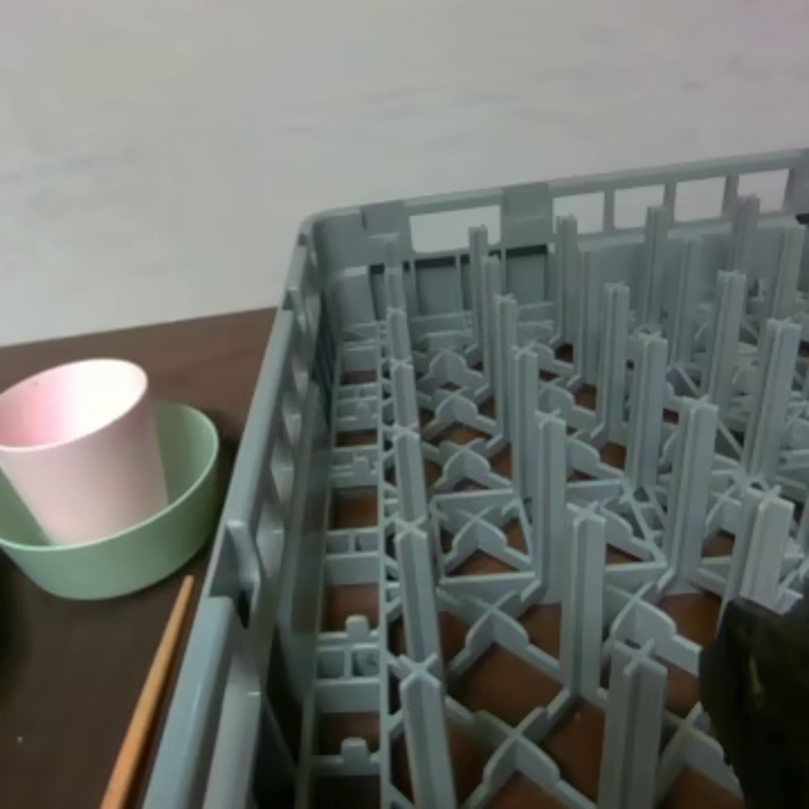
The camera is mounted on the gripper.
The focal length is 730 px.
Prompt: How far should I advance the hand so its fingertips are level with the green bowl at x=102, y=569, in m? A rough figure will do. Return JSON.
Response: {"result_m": 0.19}

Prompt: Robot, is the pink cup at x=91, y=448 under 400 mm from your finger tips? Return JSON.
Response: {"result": true}

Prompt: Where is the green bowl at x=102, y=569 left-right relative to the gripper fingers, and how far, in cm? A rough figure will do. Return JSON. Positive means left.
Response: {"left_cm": 10}

